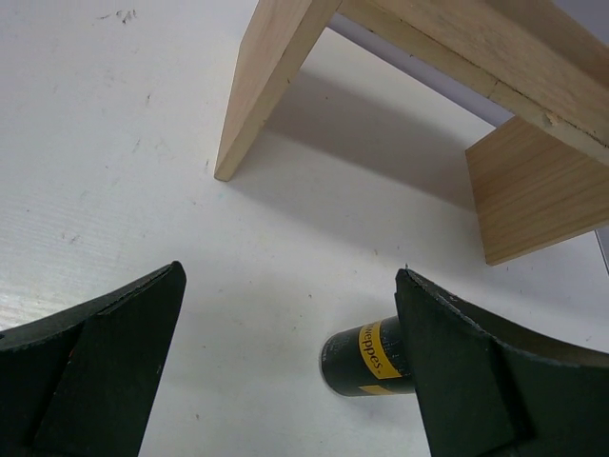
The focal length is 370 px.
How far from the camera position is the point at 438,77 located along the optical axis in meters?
0.61

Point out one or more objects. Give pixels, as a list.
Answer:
- yellow band (365, 360)

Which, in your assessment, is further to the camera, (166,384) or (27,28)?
(27,28)

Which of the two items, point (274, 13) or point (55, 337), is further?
point (274, 13)

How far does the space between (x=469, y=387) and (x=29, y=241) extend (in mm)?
298

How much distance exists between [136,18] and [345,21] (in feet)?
0.99

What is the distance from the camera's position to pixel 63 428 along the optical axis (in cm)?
7.7

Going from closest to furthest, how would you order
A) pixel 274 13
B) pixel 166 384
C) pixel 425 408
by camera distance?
pixel 425 408
pixel 166 384
pixel 274 13

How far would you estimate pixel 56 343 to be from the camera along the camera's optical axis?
0.07 m

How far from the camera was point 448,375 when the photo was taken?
9.6 centimetres

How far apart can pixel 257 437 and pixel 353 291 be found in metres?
0.16

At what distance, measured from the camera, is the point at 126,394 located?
103 mm

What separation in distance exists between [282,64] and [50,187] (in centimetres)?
20.2

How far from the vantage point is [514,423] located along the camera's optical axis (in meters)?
0.07

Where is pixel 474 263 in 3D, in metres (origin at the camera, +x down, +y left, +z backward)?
(0.043, -0.228, -0.495)

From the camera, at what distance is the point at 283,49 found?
23.4cm

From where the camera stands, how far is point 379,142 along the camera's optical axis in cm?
49.5

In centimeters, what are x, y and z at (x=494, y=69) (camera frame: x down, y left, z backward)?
(-10.6, -12.5, -24.0)
